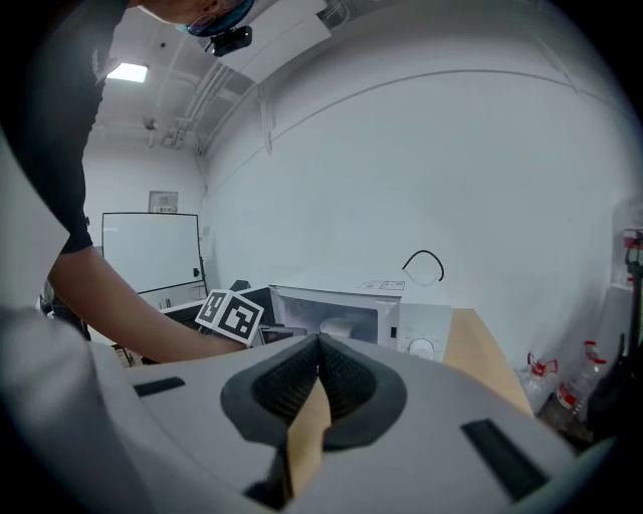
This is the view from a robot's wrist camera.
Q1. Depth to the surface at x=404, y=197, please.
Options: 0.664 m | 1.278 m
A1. 0.664 m

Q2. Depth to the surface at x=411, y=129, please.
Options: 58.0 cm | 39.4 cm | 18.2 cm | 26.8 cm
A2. 58.0 cm

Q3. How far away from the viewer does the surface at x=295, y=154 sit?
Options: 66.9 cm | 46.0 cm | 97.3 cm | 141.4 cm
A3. 97.3 cm

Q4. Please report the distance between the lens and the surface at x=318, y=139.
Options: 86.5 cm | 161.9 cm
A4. 86.5 cm

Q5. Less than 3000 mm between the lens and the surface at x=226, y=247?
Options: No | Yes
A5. Yes

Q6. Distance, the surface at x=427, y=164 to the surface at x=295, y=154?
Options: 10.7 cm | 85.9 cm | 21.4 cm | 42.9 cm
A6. 85.9 cm

